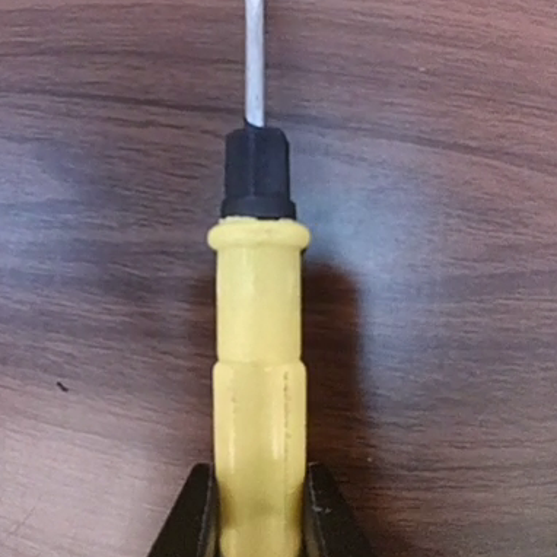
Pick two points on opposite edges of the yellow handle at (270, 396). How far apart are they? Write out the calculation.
Physical span ≈ 1.6 cm
Edges: (213, 396), (305, 396)
Span in pixels = 305 − 213 = 92 px
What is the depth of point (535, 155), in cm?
10.2
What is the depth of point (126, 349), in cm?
10.4
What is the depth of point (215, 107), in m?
0.111
